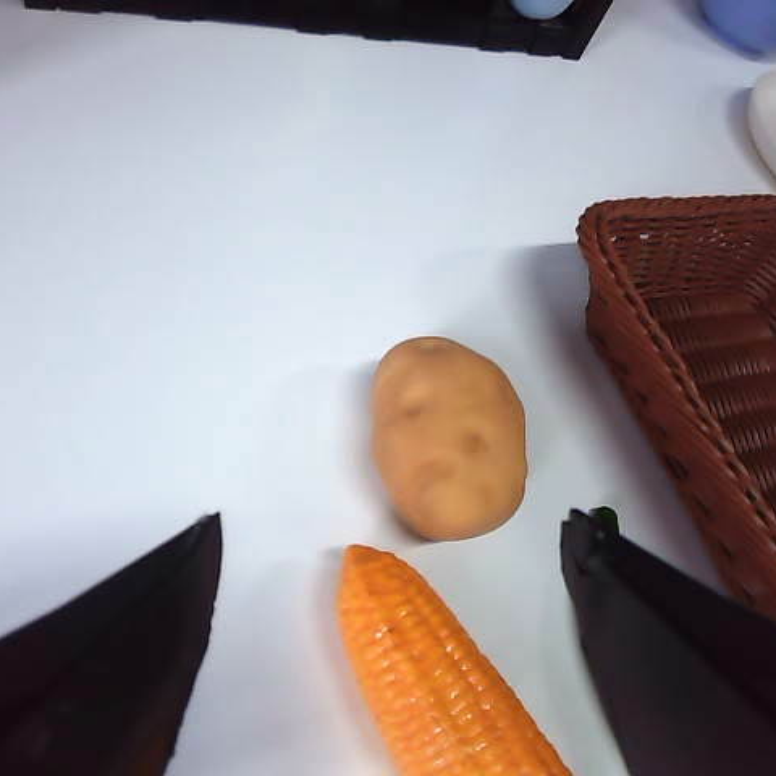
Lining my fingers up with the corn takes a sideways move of 1.5 centimetres to the right.
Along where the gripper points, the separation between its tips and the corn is 7.4 centimetres.
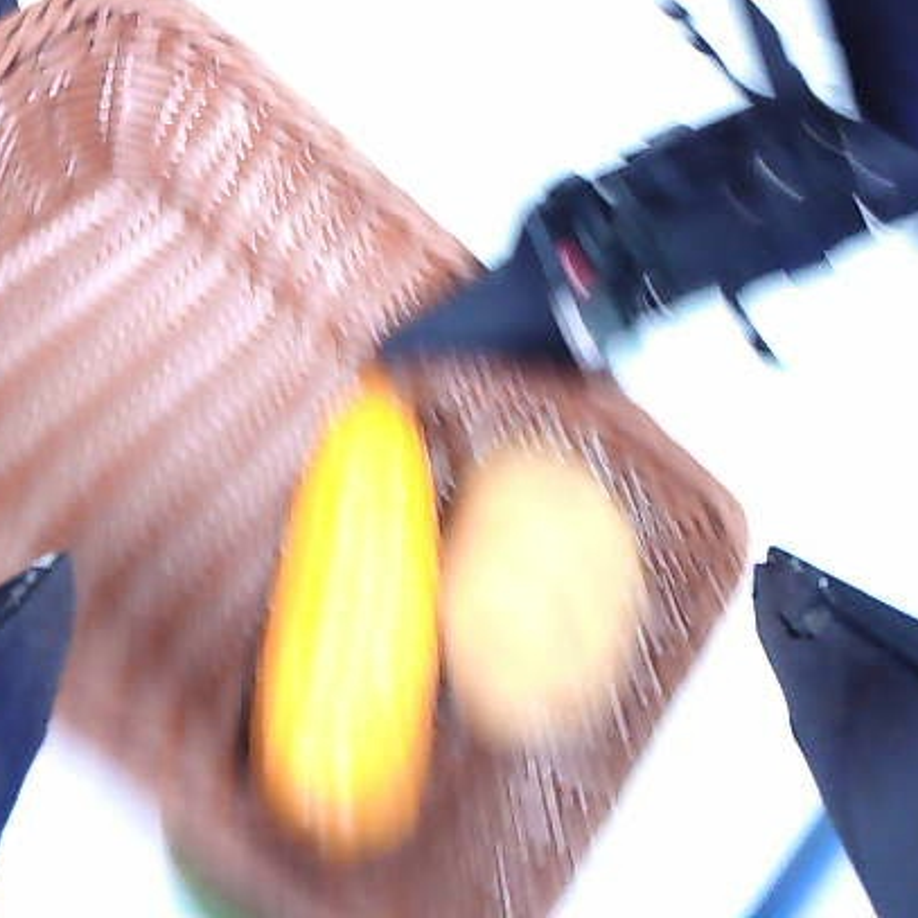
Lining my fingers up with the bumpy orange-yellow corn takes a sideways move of 2.0 centimetres to the left.
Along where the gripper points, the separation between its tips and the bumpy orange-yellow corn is 13.4 centimetres.
